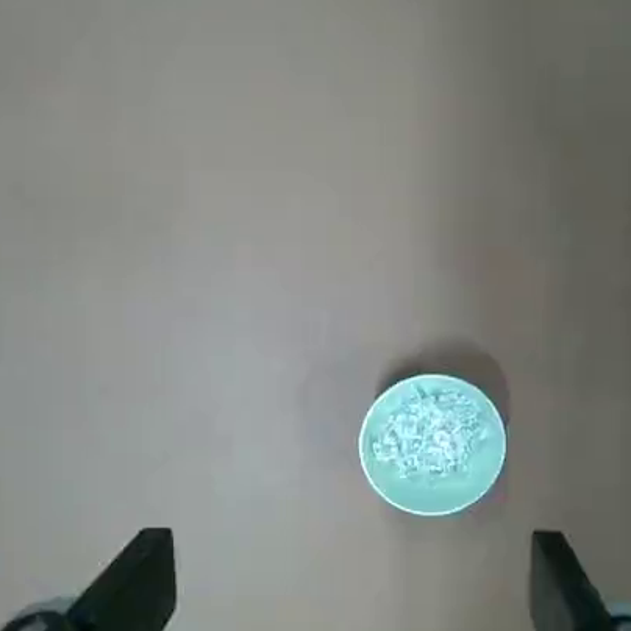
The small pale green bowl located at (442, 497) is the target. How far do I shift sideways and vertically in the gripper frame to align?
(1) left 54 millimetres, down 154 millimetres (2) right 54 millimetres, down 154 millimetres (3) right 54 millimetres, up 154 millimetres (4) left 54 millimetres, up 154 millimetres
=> (2)
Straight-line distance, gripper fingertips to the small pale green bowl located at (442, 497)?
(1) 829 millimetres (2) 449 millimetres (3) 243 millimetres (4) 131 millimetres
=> (2)
